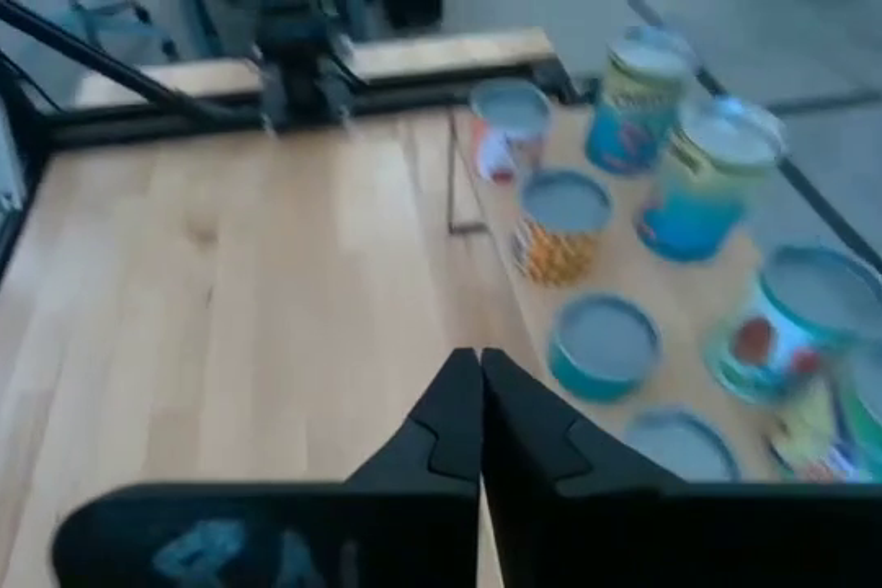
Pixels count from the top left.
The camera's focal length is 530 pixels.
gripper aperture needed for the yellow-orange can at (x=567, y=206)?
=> ~5 centimetres
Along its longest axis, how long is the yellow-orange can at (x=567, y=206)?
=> ~8 centimetres
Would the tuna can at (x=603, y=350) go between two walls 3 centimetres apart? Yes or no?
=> No
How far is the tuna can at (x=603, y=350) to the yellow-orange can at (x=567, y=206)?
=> ~10 centimetres
